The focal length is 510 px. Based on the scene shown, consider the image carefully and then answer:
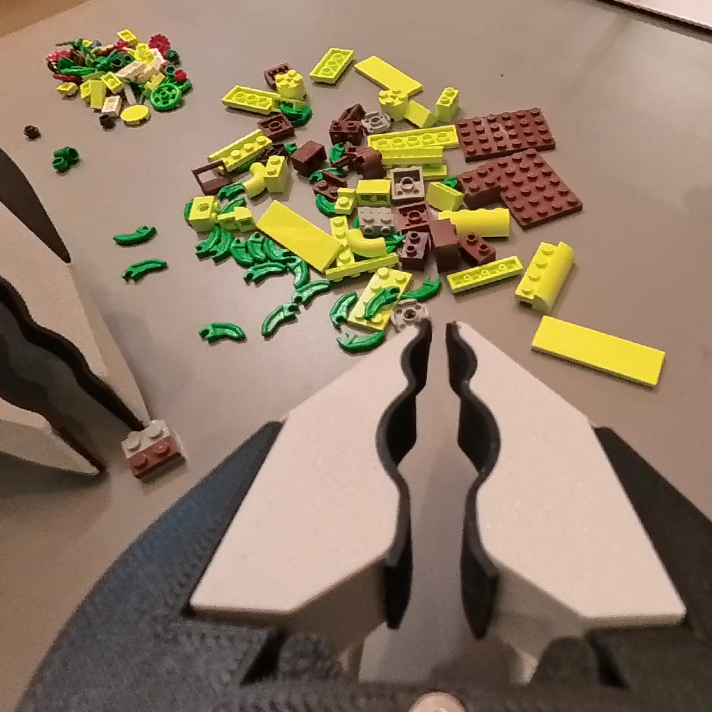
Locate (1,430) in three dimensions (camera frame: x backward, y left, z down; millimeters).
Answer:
(-182, 107, 24)

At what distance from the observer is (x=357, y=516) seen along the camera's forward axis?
7.7 cm

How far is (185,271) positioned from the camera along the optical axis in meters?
0.256

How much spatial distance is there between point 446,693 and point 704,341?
186mm

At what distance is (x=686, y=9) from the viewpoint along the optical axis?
0.303m

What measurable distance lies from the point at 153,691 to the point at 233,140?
0.298m

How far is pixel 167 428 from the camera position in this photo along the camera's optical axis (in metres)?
0.200

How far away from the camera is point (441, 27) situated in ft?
1.130

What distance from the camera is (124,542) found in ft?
0.611

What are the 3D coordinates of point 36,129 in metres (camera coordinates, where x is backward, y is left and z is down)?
(-0.339, 0.178, -0.130)

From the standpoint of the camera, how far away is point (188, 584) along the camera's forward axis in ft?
0.232

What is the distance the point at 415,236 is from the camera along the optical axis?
0.231 m

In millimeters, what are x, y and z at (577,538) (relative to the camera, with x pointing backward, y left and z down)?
(-68, -32, 26)

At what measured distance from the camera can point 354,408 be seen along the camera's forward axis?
9.9 cm
